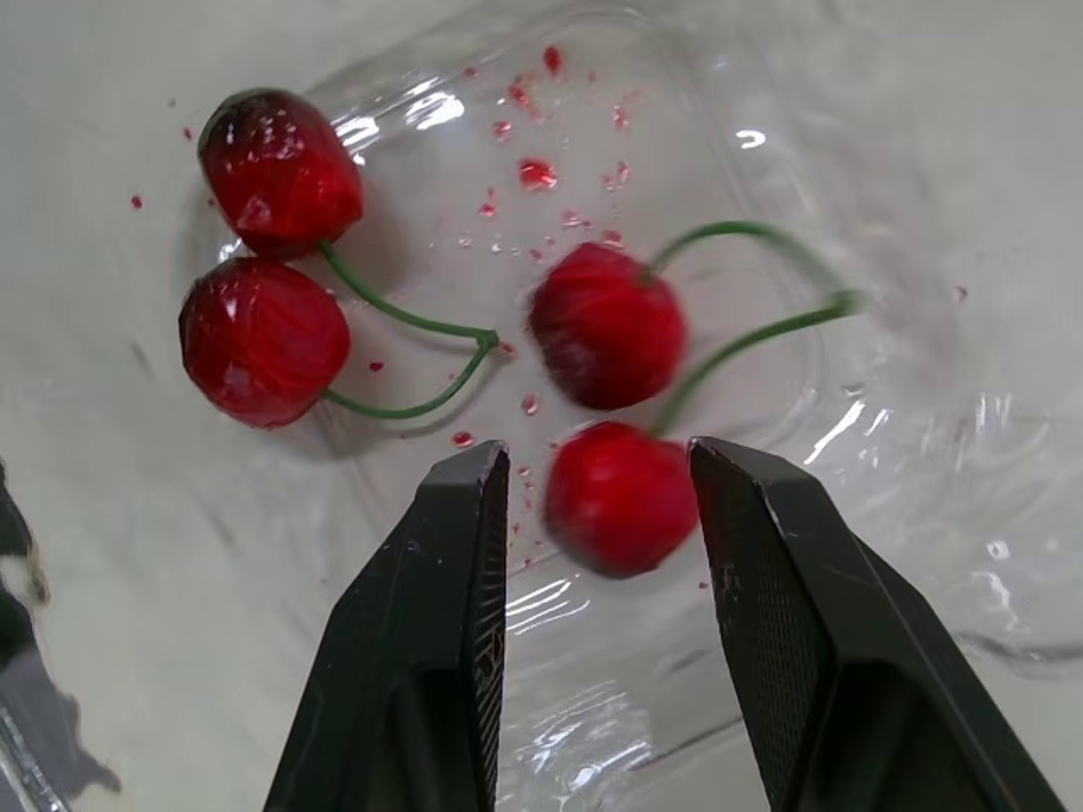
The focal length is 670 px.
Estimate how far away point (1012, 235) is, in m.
0.135
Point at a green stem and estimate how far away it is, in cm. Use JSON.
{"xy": [329, 252], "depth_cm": 13.7}
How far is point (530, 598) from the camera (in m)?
0.144
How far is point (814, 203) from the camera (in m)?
0.140
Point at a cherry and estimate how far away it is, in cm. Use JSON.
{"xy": [283, 178], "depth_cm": 12.1}
